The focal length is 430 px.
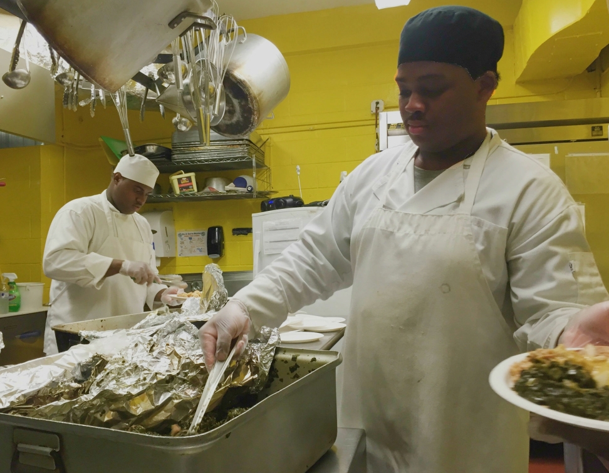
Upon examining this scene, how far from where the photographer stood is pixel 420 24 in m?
1.03

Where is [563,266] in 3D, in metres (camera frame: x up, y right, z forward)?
(-0.06, 0.53, 0.88)

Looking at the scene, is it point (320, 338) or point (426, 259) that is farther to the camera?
point (320, 338)

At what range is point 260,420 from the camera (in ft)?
2.02

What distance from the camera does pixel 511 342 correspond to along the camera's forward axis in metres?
0.98

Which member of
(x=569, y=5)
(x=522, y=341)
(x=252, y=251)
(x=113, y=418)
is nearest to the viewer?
(x=113, y=418)

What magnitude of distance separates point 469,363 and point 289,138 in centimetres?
304

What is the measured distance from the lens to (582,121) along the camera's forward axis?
266 centimetres

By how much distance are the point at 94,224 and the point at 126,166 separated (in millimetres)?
368

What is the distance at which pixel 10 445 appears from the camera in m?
0.59

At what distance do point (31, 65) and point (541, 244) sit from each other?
3.04 m

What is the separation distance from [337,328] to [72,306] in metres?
1.49

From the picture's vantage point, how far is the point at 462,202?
1.02 m

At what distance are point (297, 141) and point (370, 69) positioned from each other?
0.84 metres

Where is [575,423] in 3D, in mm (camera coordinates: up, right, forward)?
(-211, 306, 486)

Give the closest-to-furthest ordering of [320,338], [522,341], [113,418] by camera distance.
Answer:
[113,418], [522,341], [320,338]

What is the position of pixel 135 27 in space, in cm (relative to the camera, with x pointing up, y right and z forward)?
(42, -34, 86)

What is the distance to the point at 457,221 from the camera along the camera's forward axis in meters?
0.99

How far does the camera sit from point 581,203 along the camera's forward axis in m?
2.57

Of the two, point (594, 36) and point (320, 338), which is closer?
point (320, 338)

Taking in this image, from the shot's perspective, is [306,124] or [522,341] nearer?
[522,341]

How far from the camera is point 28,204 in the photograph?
12.4 ft

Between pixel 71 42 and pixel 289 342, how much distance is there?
1.13 m
